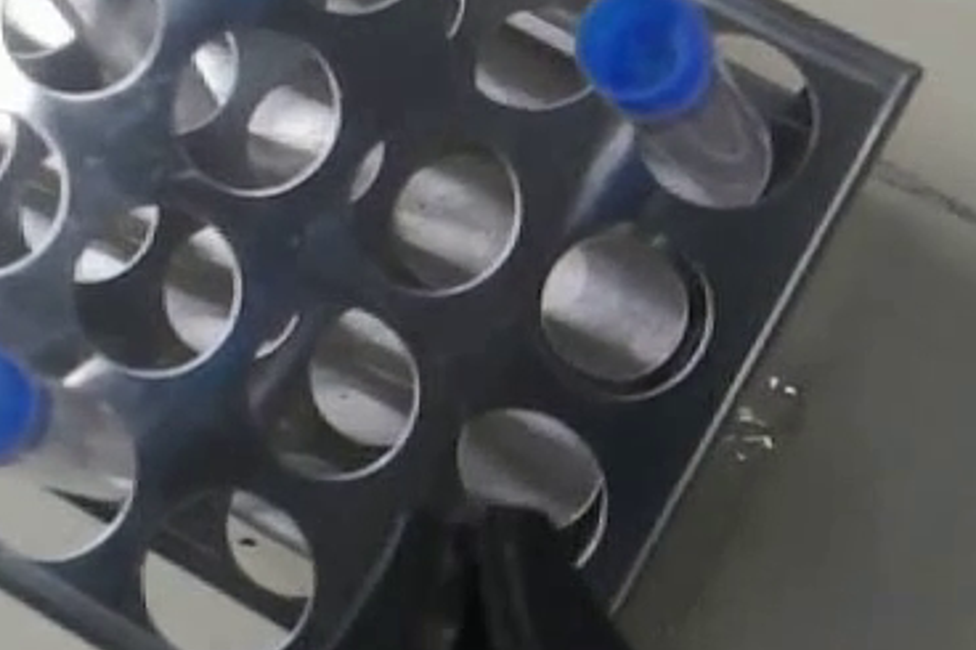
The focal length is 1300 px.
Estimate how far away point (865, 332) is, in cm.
23.5
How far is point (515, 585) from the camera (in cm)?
10.0
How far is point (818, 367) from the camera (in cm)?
23.6
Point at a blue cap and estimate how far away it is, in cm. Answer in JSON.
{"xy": [648, 43], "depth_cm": 12.5}
